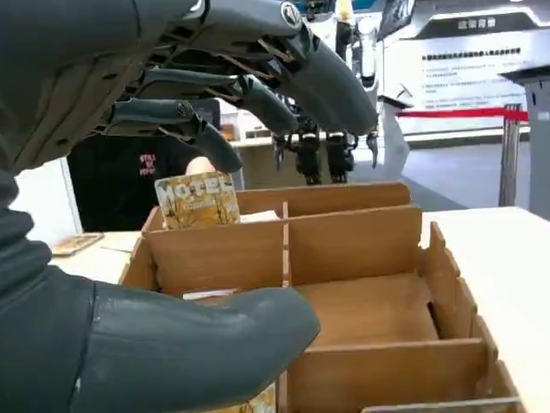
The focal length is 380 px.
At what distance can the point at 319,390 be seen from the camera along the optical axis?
0.628 ft

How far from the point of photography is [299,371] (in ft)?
0.618

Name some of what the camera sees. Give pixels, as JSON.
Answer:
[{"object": "box", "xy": [353, 245]}]

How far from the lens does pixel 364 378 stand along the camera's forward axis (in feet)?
0.624

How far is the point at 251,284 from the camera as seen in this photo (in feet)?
0.918

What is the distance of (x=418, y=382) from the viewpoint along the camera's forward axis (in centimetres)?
19.1

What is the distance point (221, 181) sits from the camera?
0.864ft

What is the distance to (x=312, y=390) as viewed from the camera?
192mm
